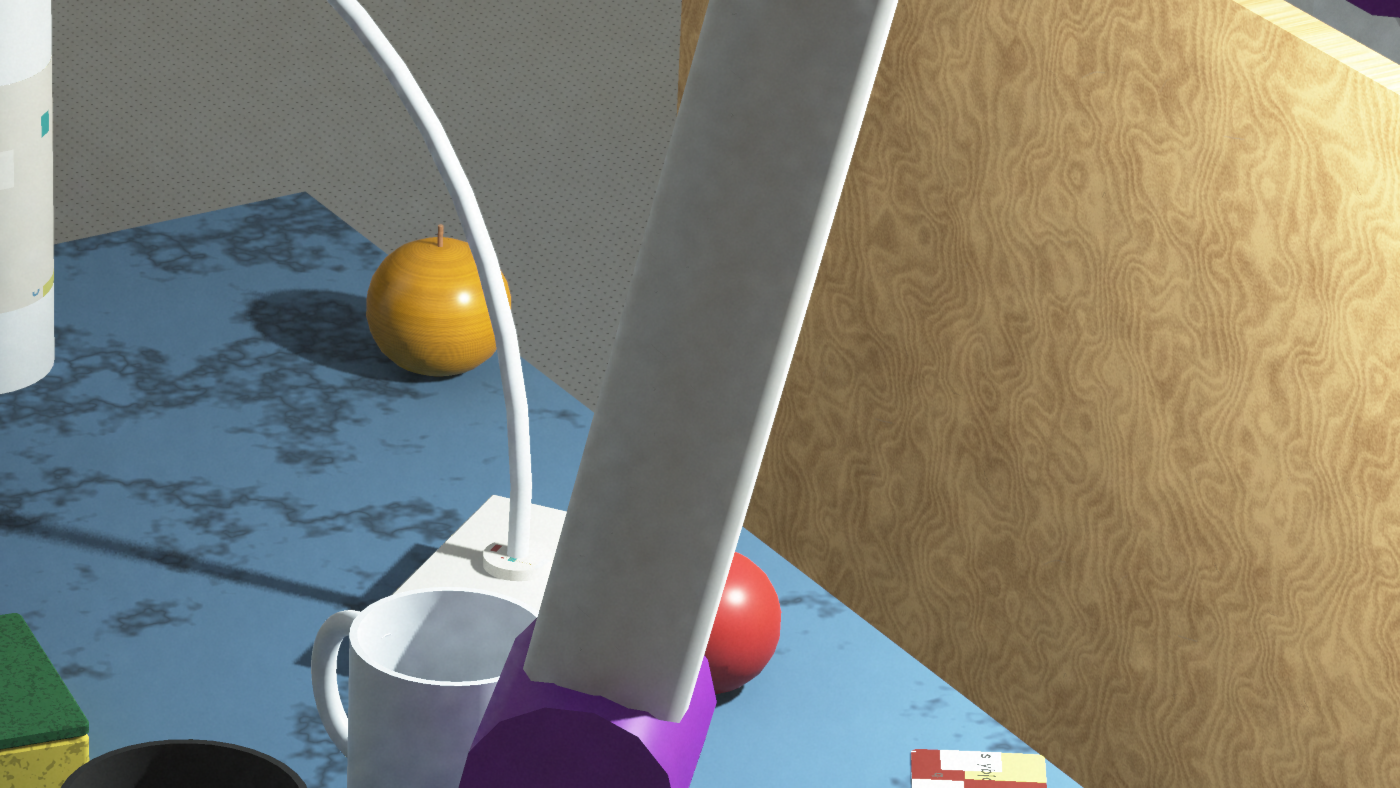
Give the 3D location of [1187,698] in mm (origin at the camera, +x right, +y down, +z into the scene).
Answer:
(223, 139, 2568)

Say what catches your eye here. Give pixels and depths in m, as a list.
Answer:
- mug (414, 681): 2.107 m

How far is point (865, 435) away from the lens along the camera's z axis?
276.1 cm

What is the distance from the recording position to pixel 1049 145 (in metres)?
2.571

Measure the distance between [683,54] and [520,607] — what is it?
72.0 cm

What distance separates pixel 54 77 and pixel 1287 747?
2.638 metres

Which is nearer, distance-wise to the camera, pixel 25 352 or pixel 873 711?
pixel 873 711

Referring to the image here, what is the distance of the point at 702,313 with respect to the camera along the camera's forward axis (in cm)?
187.7

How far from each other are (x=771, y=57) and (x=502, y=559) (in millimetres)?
529

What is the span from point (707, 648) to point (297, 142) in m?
2.642

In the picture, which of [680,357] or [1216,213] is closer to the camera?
[680,357]

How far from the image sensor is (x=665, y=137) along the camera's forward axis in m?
4.910

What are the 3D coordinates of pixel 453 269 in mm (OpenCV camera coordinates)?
(-111, -56, 2525)

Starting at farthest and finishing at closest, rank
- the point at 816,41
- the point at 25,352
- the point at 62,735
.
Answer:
the point at 25,352, the point at 62,735, the point at 816,41

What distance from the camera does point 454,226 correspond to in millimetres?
4724

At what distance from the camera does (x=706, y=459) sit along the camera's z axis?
6.247 ft

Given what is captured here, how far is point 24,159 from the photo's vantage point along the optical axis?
97.60 inches

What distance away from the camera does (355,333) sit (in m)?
2.592
